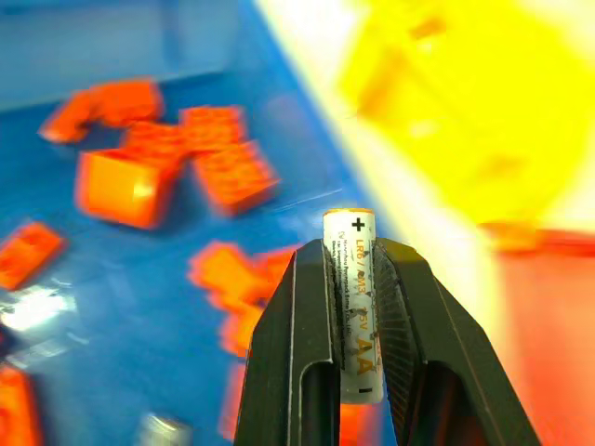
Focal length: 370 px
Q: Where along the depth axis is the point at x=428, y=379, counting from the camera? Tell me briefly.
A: 2.4 inches, roughly.
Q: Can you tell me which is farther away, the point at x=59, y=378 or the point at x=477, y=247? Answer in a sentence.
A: The point at x=477, y=247 is farther.
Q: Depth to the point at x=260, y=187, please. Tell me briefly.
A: About 8.0 inches from the camera.
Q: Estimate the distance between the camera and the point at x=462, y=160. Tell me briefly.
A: Looks like 8.5 inches.
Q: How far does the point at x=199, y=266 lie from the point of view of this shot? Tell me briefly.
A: Around 7.3 inches.
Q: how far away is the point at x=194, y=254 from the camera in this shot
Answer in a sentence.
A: The point at x=194, y=254 sits about 7.4 inches away.
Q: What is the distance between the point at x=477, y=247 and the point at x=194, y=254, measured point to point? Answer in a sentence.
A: It comes to 6.9 inches.
